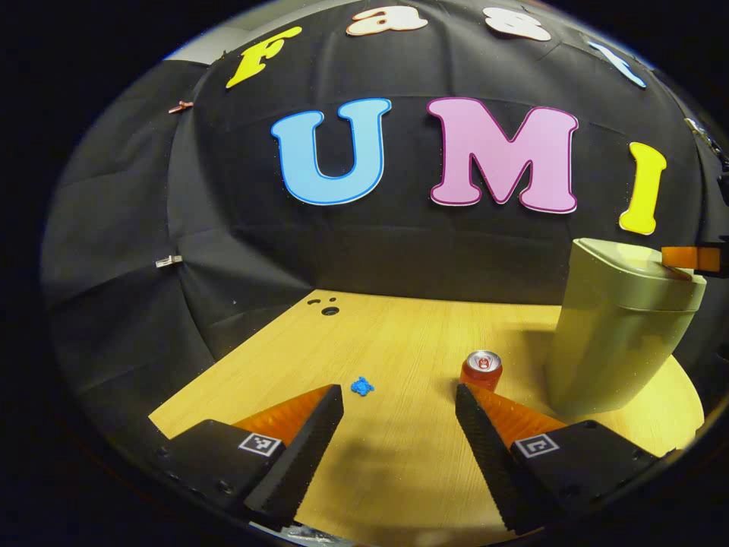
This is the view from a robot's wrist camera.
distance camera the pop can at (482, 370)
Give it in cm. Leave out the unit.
28.0
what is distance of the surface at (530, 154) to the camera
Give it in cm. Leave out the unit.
37.2
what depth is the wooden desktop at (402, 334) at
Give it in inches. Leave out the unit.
21.6
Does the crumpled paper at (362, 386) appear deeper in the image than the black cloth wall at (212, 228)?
no
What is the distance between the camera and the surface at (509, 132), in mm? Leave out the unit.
369
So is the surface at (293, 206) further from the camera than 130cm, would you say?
no
